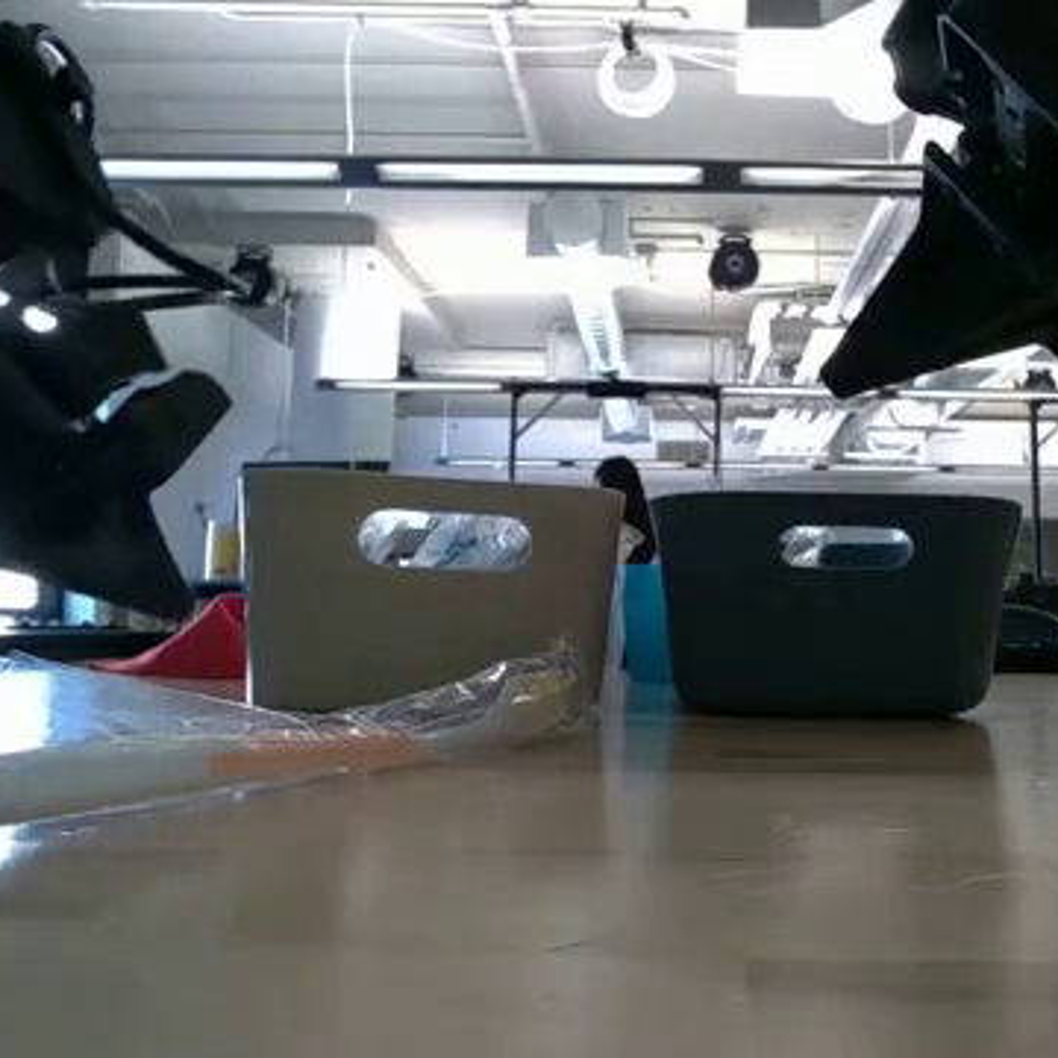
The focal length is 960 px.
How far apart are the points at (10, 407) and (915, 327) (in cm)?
33.0
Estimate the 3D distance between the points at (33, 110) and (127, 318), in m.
0.108
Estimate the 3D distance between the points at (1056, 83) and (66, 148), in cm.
31.3
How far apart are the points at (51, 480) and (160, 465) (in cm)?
6.4
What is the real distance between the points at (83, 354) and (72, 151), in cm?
9.2
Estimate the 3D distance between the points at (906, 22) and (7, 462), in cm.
35.4
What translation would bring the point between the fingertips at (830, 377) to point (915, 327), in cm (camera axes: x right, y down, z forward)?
2.4, -1.2, -2.2
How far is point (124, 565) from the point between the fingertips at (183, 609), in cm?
4.5
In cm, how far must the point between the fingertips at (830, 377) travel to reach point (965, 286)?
5.3
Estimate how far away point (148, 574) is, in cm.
41.2
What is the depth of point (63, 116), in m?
0.334
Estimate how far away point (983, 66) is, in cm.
22.5
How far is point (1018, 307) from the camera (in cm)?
29.1
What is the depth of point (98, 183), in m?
0.334
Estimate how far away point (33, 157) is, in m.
0.309
